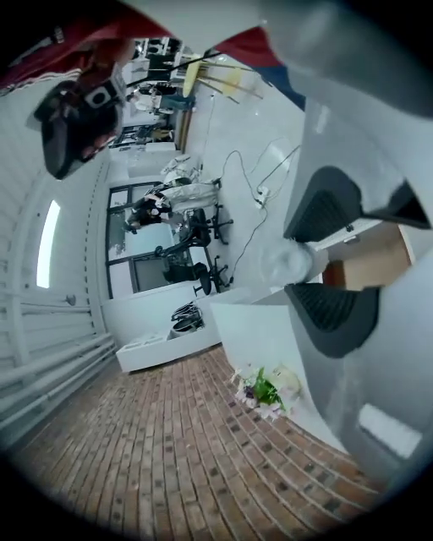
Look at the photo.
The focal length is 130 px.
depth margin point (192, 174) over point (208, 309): 3.4ft.
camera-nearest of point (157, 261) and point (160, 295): Point (160, 295).
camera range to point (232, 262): 7.0ft.
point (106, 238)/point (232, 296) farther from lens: Point (106, 238).
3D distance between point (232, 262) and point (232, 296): 2.0ft.
